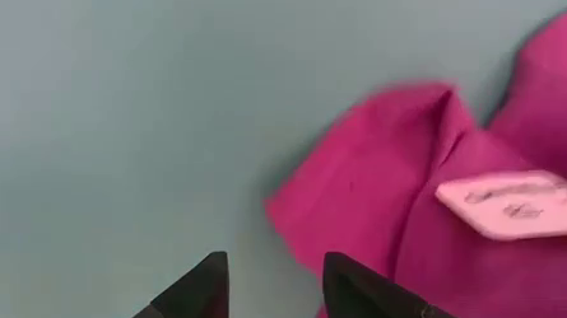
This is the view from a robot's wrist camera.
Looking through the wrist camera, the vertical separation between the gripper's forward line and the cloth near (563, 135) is 0.7 inches up.
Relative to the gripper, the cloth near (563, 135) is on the right.
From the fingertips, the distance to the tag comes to 5.3 inches.
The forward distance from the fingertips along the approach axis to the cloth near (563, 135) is 3.9 inches.
